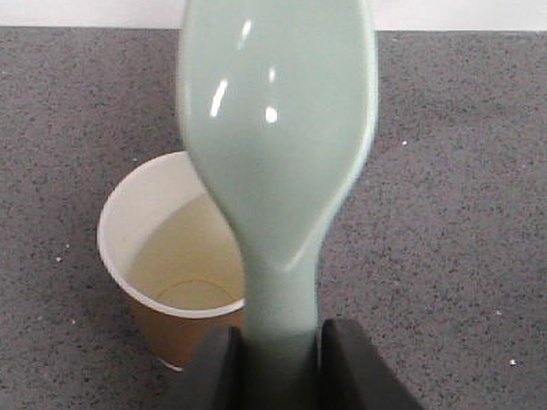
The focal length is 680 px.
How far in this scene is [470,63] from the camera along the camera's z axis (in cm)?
56.7

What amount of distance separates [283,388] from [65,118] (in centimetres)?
42.5

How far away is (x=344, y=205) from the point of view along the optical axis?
0.481 m

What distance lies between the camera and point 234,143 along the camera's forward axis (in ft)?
0.402

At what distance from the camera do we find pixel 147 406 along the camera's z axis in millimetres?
396

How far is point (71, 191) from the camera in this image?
46.5 centimetres

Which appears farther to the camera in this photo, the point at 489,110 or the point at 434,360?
the point at 489,110

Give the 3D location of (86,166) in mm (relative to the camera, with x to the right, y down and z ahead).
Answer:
(-130, -27, 476)

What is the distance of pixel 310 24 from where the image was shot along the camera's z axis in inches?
4.96

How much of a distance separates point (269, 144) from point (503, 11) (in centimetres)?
50.8

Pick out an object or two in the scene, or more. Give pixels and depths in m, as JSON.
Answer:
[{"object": "glossy pale mint-green plastic spoon", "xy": [276, 76], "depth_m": 0.124}, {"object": "cup", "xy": [175, 261], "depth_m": 0.403}]

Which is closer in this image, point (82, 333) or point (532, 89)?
point (82, 333)

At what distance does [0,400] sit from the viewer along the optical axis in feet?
1.279

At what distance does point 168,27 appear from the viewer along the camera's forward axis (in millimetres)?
551

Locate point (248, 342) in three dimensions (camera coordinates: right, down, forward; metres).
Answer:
(-0.004, 0.023, 0.114)

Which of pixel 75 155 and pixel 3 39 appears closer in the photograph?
pixel 75 155

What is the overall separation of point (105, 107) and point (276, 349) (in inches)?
16.66

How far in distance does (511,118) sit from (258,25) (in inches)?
18.00
